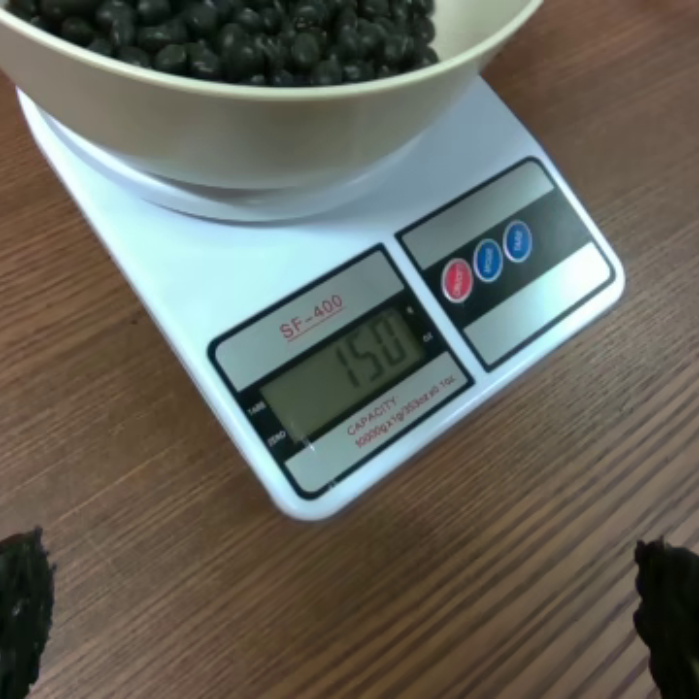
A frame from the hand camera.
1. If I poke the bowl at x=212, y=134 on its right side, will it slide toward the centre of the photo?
no
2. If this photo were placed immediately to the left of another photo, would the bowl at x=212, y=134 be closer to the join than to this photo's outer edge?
no
